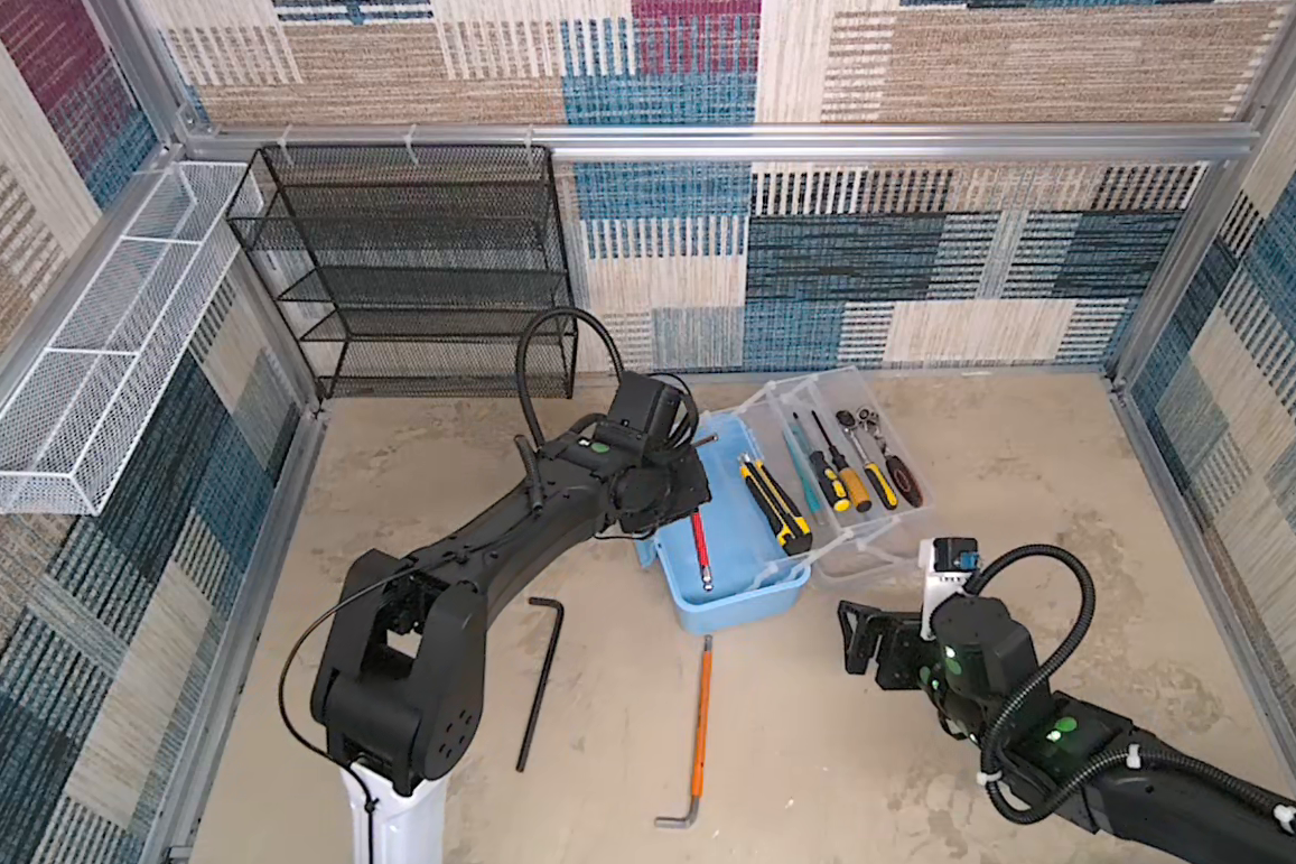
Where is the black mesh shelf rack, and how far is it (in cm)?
(399, 269), 112.6 cm
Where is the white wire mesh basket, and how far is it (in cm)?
(70, 424), 72.7 cm
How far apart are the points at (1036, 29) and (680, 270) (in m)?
0.490
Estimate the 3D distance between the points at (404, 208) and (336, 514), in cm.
39.8
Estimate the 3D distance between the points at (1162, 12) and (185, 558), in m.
1.211
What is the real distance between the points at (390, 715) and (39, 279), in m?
0.563
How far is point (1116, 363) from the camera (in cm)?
125.0
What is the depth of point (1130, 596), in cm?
100.5
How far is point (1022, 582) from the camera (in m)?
1.018
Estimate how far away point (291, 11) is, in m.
0.858
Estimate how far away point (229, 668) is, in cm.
100.8
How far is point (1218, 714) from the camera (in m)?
0.915
